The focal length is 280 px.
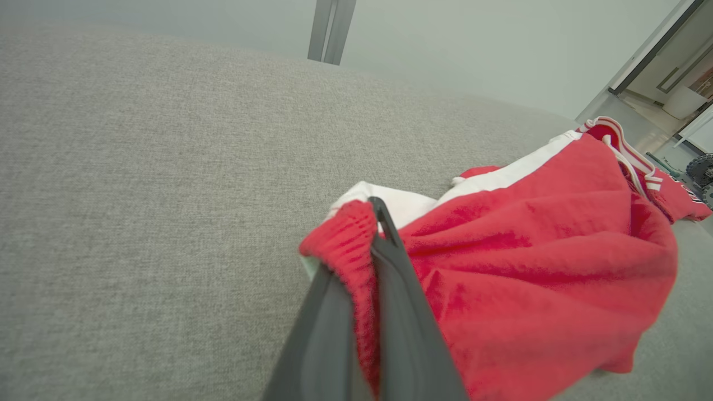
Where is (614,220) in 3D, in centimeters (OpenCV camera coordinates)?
(17.1, 1.3, 17.5)

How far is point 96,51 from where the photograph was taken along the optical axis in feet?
0.706

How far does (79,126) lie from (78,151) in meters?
0.023

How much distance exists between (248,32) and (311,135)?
0.492 meters

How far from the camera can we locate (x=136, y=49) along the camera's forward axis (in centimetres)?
23.7

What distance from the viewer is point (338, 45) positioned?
615mm

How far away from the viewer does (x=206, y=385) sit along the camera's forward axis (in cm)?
10.6

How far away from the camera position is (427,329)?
0.060m

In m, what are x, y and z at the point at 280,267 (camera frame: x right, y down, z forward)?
(-0.039, 0.034, 0.141)

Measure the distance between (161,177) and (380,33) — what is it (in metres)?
0.613

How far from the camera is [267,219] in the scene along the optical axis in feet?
0.510

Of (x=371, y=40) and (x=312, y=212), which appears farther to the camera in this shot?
(x=371, y=40)

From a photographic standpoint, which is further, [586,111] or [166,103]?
[586,111]

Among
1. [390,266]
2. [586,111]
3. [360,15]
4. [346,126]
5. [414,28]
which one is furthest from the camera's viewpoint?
[586,111]

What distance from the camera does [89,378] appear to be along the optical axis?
9.5 centimetres

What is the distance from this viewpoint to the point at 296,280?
0.458ft

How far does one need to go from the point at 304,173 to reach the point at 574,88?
3.563 feet

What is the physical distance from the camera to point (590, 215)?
0.173 metres

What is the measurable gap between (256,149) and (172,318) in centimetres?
11.4

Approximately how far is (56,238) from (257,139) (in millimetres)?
118

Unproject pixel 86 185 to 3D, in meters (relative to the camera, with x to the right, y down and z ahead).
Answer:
(-0.141, -0.008, 0.136)

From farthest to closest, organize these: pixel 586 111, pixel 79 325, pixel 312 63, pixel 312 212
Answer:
pixel 586 111
pixel 312 63
pixel 312 212
pixel 79 325

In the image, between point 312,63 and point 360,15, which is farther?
point 360,15
